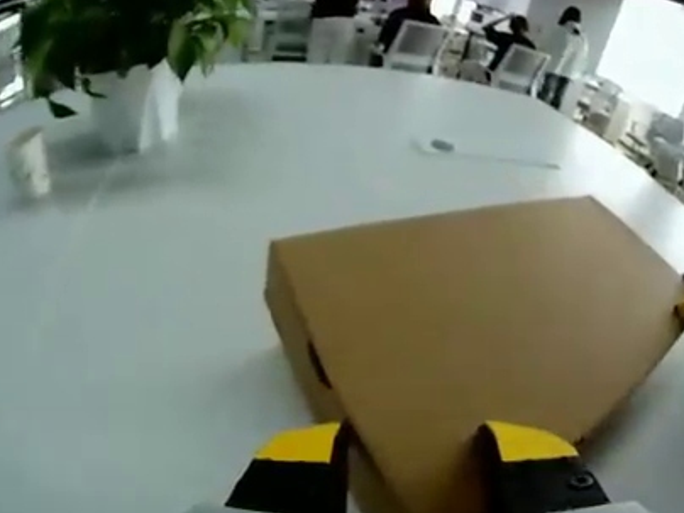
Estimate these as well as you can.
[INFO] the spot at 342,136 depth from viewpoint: 527 mm
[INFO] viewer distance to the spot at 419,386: 123 mm
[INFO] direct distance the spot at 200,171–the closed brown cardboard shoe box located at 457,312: 374 mm
